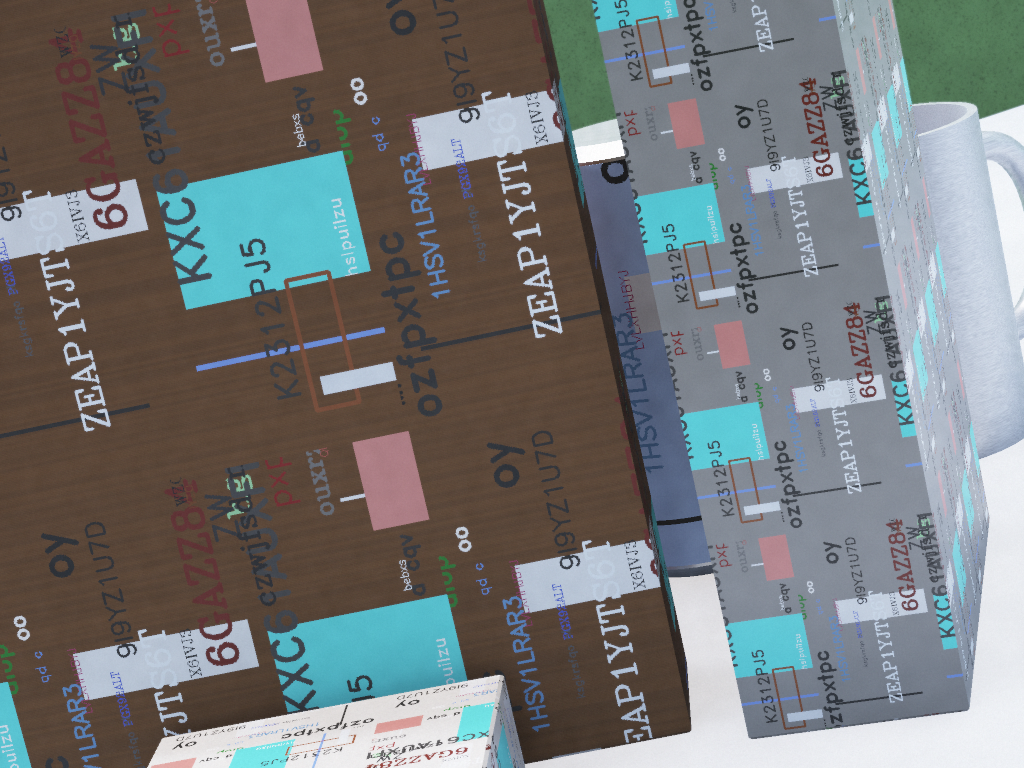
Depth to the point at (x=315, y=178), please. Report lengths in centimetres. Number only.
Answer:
68.1
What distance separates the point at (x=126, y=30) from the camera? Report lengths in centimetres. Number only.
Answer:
67.4
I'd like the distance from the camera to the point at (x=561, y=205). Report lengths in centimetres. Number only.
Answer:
68.0
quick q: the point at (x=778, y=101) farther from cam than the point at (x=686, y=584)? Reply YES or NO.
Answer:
NO
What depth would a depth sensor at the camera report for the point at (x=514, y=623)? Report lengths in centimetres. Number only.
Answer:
70.6
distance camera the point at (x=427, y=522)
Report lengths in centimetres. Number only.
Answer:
70.1
